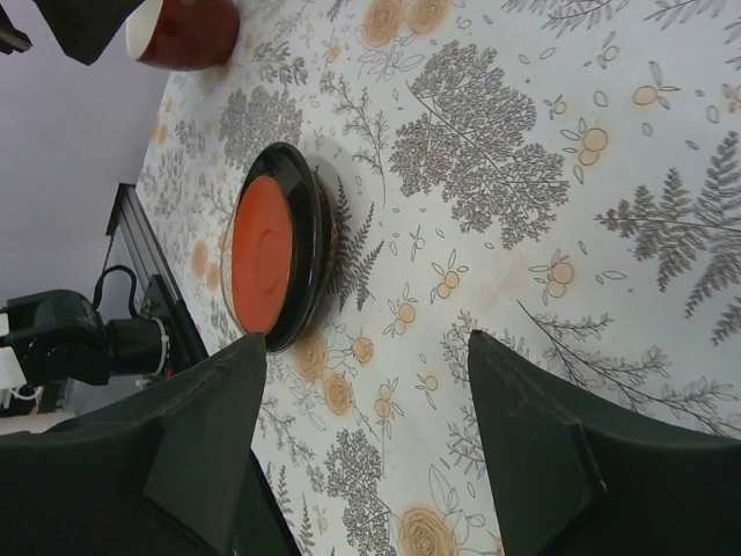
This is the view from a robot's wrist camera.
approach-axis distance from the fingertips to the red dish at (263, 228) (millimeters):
176
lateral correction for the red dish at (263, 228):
left
